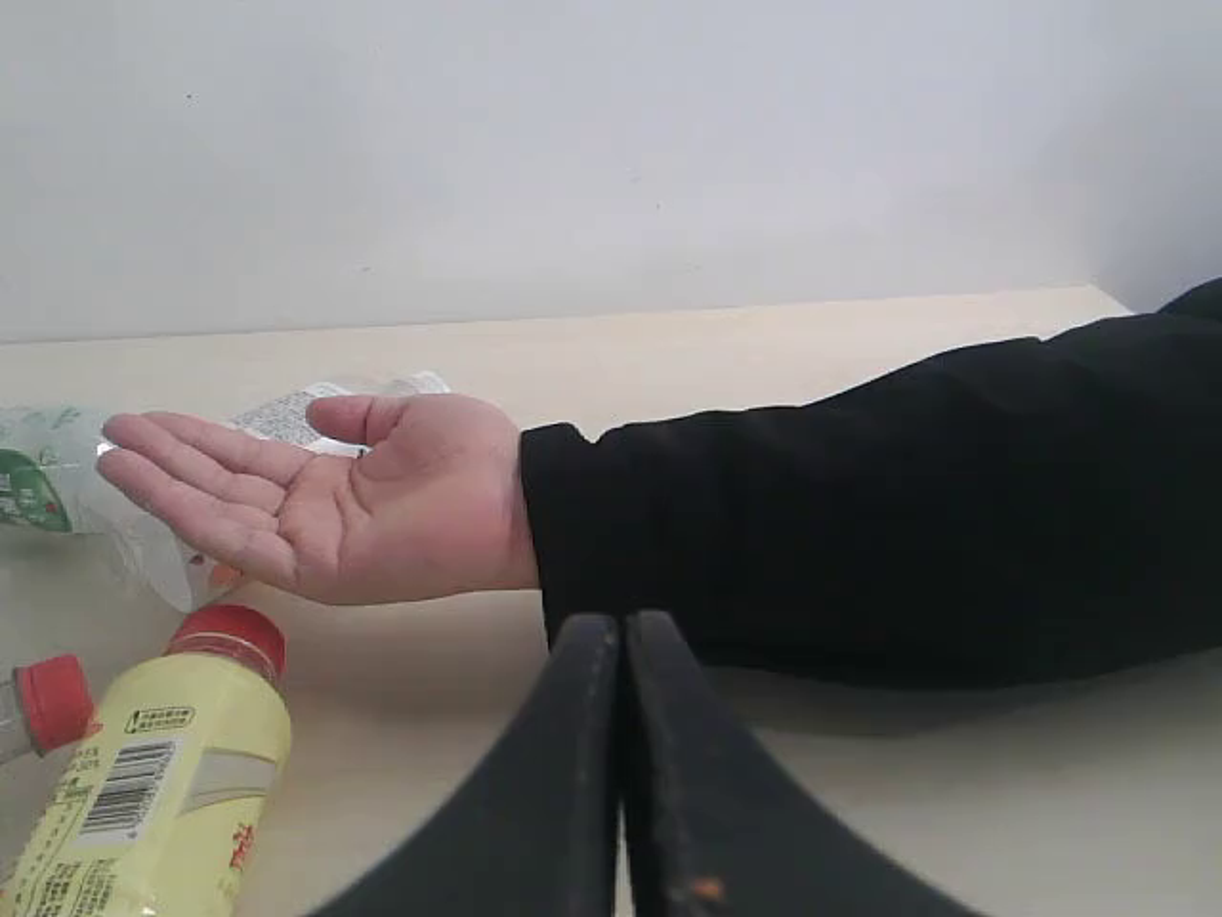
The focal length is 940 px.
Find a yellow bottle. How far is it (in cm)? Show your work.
Position in the image: (134, 767)
Opposite edges: (84, 739), (253, 831)
Size in the image = √((253 − 84)² + (831 − 739)²) = 192 px
Actual size ≈ 5.8 cm
Distance = focal length × actual size ÷ size in the image = 940 × 5.8 ÷ 192 = 28.4 cm
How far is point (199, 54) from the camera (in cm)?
59.4
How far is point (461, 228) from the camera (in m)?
0.666
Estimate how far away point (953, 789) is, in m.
0.334
